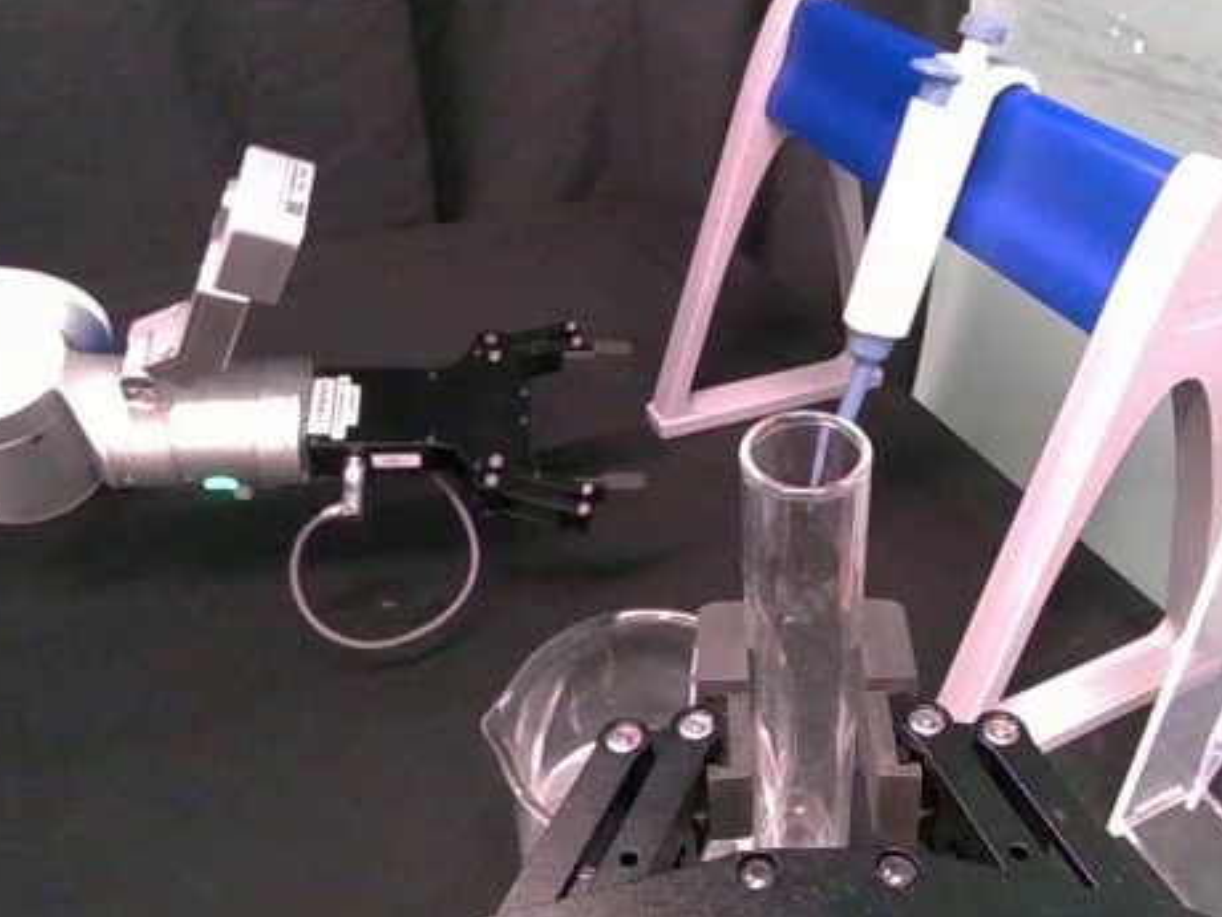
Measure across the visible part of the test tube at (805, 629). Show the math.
Real size ~ 1.5 cm
Edge pixels: (745, 629), (859, 629)
Apparent size = 859 - 745 = 114 px
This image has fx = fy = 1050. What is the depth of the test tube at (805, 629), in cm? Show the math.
Depth = focal length * real size / apparent size = 1050 * 1.5 / 114 = 13.8 cm
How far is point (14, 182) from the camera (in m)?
0.74
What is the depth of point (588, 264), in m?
0.85
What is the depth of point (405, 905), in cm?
39.4
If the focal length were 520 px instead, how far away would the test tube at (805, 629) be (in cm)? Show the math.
Depth = focal length * real size / apparent size = 520 * 1.5 / 114 = 6.8 cm
